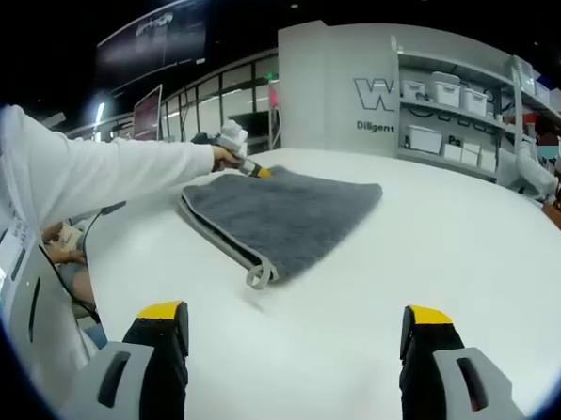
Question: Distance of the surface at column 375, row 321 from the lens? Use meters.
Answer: 0.149 m, roughly.

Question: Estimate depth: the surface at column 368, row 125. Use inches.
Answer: The camera is 91.5 in from the surface at column 368, row 125.

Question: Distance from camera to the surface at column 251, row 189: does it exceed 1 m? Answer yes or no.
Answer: No.

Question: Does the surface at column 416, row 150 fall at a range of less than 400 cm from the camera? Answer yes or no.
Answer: Yes.

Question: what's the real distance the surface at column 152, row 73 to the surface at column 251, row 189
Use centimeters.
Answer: It's about 65.1 cm.

